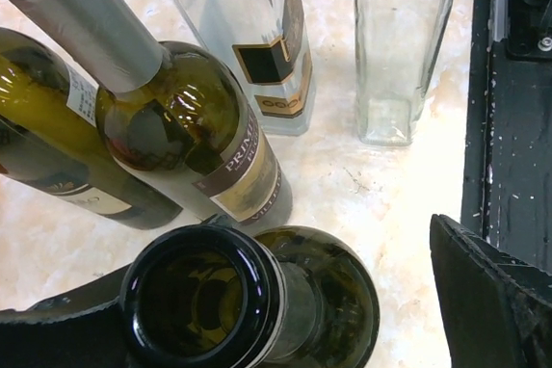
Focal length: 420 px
The remaining forward travel before the fingers are even with the dark green wine bottle at (3, 100) is 74 millimeters.
The horizontal offset in the image from the tool tip to the dark green wine bottle at (3, 100) is 158 millimeters left.
